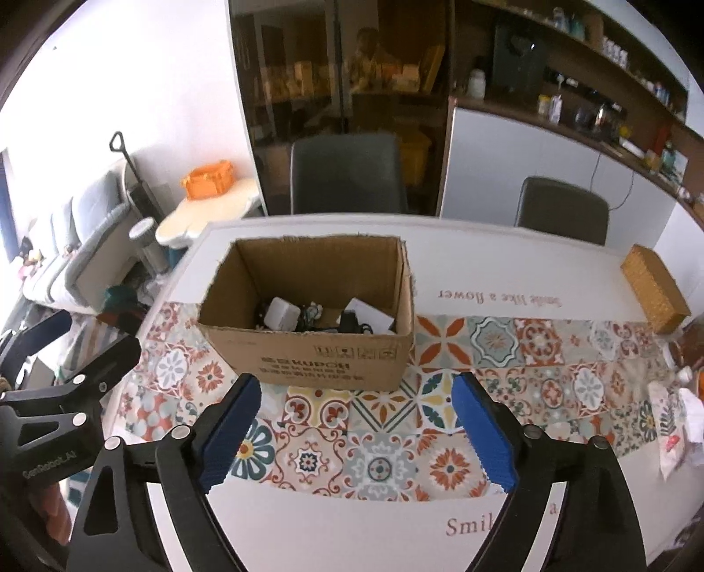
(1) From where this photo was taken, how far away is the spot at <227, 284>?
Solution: Roughly 330 mm from the viewpoint.
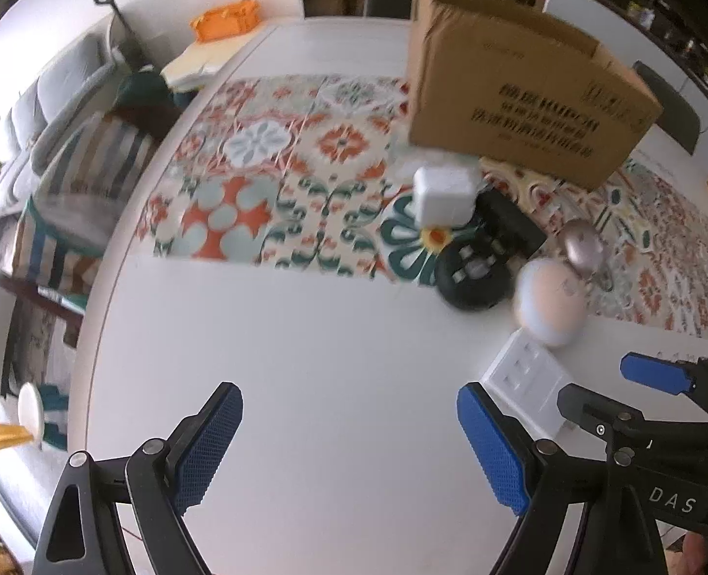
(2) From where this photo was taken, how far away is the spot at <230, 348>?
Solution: Roughly 203 mm from the viewpoint.
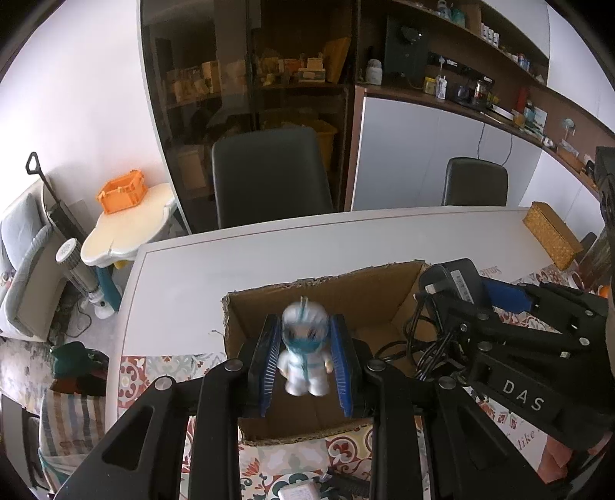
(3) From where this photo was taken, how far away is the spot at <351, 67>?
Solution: Roughly 704 mm from the viewpoint.
